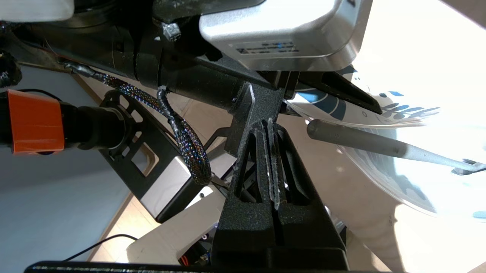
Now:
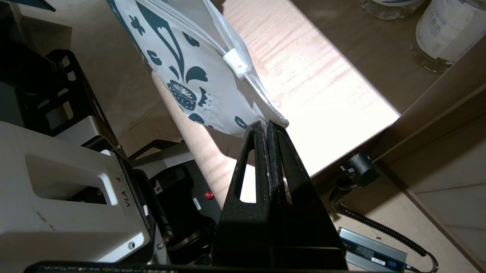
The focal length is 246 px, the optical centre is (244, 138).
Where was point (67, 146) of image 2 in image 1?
[187, 214]
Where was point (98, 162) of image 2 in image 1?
[211, 208]
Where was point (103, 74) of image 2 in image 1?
hidden
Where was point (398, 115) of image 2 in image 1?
out of view
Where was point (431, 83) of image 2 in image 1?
out of view
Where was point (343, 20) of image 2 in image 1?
out of view
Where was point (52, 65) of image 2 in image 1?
[117, 114]
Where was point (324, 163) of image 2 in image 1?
out of view
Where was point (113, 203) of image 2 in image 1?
hidden
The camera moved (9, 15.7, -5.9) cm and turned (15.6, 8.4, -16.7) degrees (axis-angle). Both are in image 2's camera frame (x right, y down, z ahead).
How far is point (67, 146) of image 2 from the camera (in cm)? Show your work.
Match in image 1: (187, 214)
Lens distortion: small
With the camera's turn undone = (187, 214) rotated by (-15.6, -8.4, 16.7) degrees = (103, 272)
Parallax in y = 272 - 146 = 126 px
Pixels from centre = 272 - 138 = 134 px
Depth = (focal length × move down - pixels from centre × move ahead) / parallax = (246 × 15.7 - 134 × (-5.9)) / 126 = (3862.2 - (-790.6)) / 126 = 4652.8 / 126 = 36.9 cm
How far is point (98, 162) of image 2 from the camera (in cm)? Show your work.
Match in image 1: (211, 208)
Lens distortion: small
With the camera's turn undone = (211, 208) rotated by (-15.6, -8.4, 16.7) degrees = (134, 271)
Parallax in y = 271 - 162 = 109 px
Pixels from centre = 271 - 138 = 133 px
Depth = (focal length × move down - pixels from centre × move ahead) / parallax = (246 × 15.7 - 133 × (-5.9)) / 109 = (3862.2 - (-784.7)) / 109 = 4646.9 / 109 = 42.6 cm
